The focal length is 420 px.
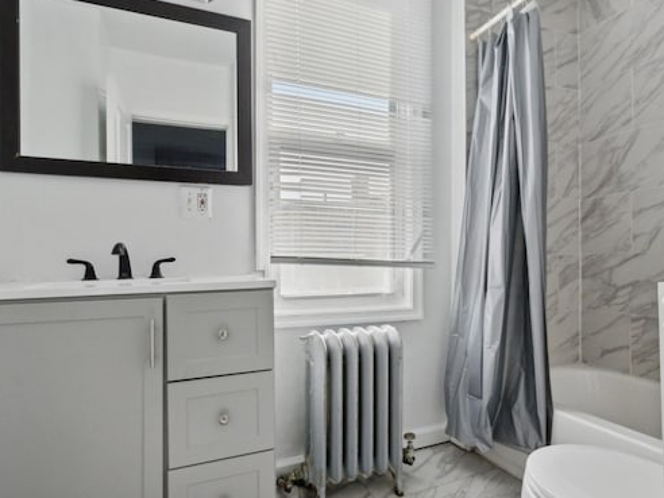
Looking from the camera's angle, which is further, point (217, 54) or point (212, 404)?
point (217, 54)

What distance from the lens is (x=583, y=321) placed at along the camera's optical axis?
7.60 ft

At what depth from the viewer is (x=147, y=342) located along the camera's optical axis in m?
1.21

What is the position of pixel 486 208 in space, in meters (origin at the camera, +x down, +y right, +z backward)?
(-0.18, 0.70, -1.87)

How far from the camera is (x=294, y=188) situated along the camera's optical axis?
6.24 feet

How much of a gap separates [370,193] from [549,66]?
4.27 ft

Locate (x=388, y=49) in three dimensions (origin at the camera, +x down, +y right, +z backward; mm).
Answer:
(-976, 279, -2070)

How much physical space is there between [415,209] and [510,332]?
2.42 feet

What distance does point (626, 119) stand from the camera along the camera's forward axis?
2080mm

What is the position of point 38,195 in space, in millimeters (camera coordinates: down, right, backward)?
(-191, -1042, -1583)

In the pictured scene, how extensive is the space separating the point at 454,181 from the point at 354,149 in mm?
576

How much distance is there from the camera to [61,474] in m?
1.12

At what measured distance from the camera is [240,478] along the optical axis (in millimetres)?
1265

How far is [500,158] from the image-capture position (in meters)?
1.83

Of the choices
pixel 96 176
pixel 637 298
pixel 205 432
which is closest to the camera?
pixel 205 432

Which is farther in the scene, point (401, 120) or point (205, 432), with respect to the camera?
point (401, 120)

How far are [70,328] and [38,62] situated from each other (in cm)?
104

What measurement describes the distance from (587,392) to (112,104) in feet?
8.42

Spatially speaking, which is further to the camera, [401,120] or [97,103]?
[401,120]

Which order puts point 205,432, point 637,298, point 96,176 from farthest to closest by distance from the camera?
point 637,298 > point 96,176 > point 205,432

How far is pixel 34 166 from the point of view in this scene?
1.56m

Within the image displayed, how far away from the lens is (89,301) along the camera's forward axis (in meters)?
1.18

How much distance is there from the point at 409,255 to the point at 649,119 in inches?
52.8
